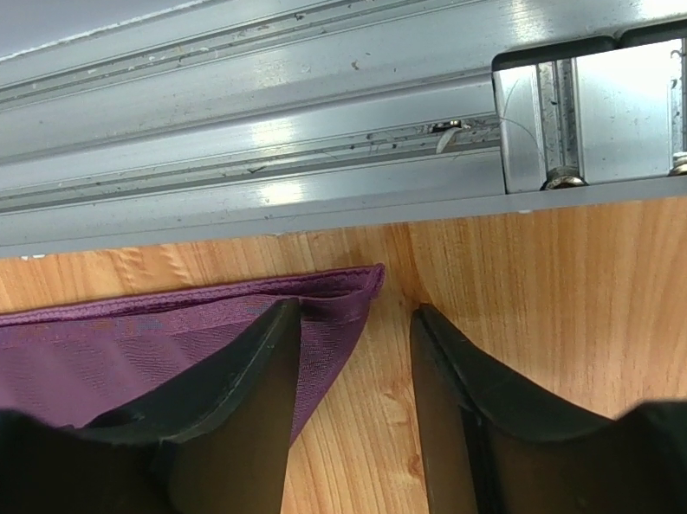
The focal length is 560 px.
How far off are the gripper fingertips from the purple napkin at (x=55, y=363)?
I'd put it at 5.0 in.
